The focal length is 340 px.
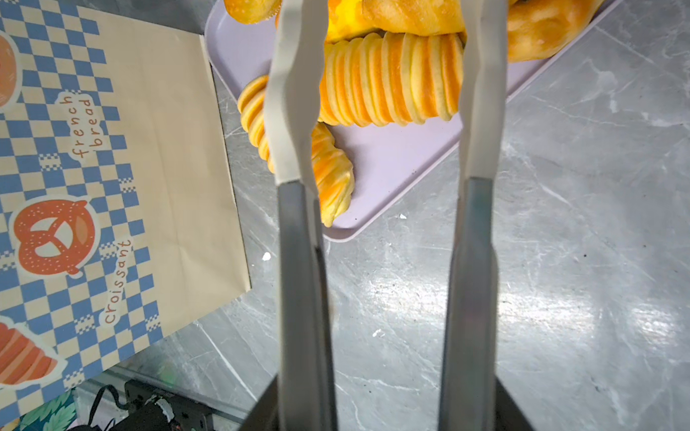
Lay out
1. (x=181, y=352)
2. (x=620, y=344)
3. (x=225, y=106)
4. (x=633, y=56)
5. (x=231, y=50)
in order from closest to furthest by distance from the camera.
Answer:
(x=633, y=56) → (x=620, y=344) → (x=231, y=50) → (x=225, y=106) → (x=181, y=352)

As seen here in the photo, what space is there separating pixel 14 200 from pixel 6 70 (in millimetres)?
87

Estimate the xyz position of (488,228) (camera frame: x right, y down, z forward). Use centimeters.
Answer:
(3.2, 0.2, 7.3)

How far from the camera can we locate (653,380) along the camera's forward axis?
0.220m

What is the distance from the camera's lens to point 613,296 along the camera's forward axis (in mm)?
223

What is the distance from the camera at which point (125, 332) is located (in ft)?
1.014

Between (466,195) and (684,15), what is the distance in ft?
0.736

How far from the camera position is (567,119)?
21.4 cm

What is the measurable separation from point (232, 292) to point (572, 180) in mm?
349

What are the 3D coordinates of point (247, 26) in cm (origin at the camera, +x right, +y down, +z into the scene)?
(-10.0, -18.7, 35.1)

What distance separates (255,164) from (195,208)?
7.4 centimetres

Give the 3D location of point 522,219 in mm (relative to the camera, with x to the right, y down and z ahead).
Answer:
(135, 2, 244)

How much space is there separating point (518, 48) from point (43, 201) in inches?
13.72

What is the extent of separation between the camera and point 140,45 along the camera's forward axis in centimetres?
33.4

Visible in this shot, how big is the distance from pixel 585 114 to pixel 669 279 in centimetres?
11.5

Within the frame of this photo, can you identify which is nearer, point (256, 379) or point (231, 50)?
point (231, 50)

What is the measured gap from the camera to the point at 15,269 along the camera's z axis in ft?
0.848

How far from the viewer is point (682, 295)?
0.201 m

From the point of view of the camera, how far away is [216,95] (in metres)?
0.401

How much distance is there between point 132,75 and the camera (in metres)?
0.328

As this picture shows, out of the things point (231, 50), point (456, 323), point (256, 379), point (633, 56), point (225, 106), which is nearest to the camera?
point (456, 323)

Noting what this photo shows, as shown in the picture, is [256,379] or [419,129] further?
[256,379]

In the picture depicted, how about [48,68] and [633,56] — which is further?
[48,68]
